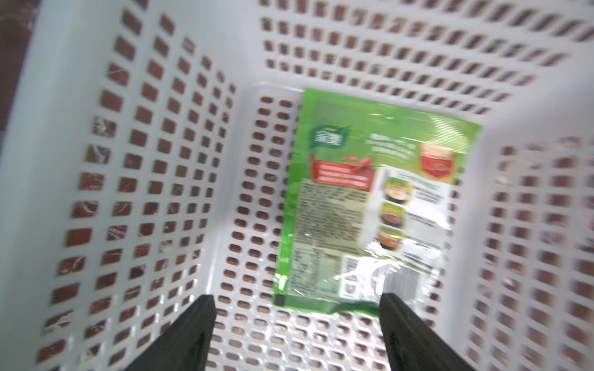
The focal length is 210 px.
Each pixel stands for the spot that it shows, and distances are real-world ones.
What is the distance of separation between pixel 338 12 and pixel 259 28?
48mm

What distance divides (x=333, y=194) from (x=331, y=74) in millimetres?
79

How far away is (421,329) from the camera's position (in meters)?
0.070

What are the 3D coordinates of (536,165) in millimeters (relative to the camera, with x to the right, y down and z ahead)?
(151, -11, 131)

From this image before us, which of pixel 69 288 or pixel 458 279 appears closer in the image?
pixel 69 288

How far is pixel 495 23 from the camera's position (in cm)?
10.1

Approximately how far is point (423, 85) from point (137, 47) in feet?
0.528

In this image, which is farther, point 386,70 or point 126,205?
point 386,70

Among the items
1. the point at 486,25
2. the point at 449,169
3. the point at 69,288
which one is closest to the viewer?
the point at 69,288

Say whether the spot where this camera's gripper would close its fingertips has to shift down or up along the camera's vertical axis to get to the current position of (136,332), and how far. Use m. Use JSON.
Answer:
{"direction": "down", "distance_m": 0.024}

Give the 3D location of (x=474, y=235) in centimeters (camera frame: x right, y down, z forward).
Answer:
(13.1, 3.5, 15.3)

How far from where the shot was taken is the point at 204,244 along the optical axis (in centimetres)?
15.1

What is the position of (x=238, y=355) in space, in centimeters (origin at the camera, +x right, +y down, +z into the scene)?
(-4.5, 12.4, 16.1)

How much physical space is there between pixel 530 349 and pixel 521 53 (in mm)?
156

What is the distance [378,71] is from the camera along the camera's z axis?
137mm

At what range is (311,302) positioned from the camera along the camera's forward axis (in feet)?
0.503

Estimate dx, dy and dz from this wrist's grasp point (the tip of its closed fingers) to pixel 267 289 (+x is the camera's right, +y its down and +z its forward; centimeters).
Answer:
(-2.3, 2.6, 6.7)

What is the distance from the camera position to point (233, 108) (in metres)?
0.154

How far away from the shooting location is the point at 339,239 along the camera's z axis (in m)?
0.148

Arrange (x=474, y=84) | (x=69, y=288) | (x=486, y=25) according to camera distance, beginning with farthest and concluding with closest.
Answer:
(x=474, y=84) → (x=486, y=25) → (x=69, y=288)

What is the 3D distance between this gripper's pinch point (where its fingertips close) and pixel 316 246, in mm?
59

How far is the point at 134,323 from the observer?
109mm

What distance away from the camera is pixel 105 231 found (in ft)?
0.291

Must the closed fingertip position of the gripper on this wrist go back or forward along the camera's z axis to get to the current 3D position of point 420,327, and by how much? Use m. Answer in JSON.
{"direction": "back", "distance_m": 0.024}

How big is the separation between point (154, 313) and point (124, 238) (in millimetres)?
51

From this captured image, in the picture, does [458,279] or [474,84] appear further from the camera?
[458,279]

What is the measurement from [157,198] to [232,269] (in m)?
0.080
